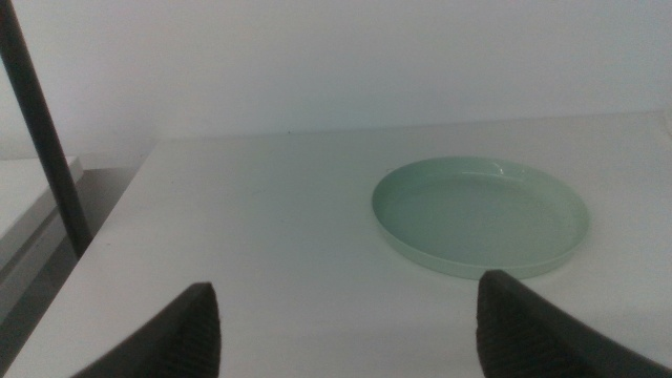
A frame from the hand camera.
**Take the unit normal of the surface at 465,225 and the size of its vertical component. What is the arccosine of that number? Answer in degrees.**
0°

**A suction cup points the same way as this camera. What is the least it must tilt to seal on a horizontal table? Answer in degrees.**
61°

